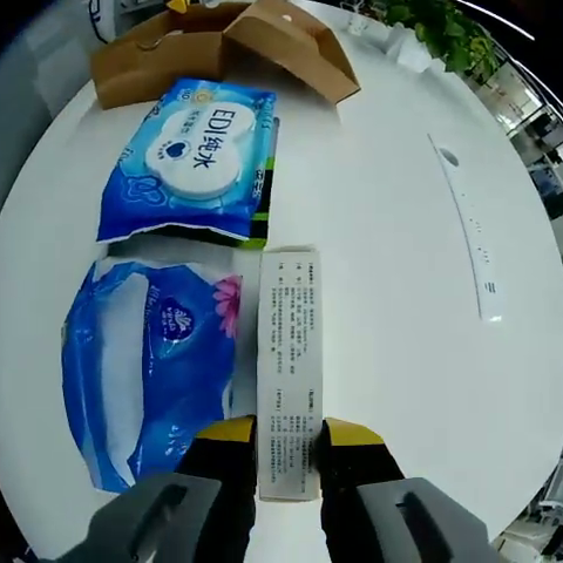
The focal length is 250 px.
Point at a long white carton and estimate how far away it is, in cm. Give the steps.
Position in the image: (290, 365)
Edges: (257, 374), (321, 374)
Size in pixels = 321 − 257 = 64 px
Actual size ≈ 2.7 cm
Distance from the camera = focal length × actual size / size in pixels = 250 × 2.7 / 64 = 10.5 cm
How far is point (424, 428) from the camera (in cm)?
17.7
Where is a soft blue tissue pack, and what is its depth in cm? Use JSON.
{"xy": [144, 365], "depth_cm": 8.4}
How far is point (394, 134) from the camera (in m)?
0.252
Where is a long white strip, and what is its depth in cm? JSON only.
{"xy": [470, 230], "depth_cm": 24.7}
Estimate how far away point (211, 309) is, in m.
0.110
